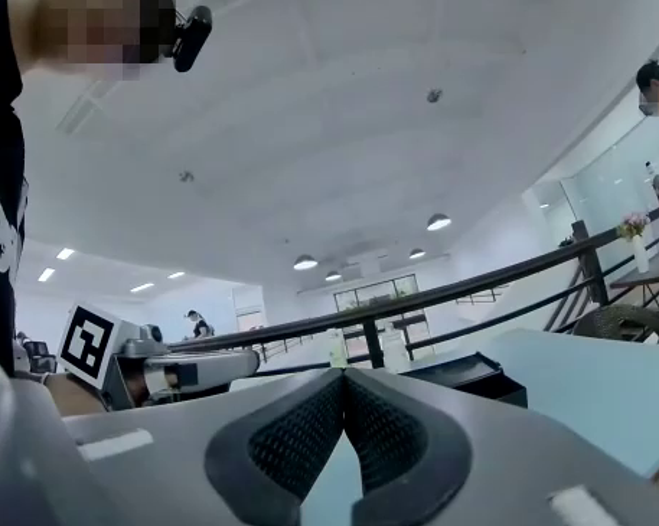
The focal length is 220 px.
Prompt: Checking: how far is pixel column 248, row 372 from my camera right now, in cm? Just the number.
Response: 18.7

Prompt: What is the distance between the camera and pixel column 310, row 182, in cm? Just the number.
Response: 367.8

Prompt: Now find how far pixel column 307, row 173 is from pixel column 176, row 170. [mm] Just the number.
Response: 2024

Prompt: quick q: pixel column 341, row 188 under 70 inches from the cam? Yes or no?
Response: no

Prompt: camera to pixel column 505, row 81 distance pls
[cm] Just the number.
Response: 207.4

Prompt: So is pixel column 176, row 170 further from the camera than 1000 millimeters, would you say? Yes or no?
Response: yes

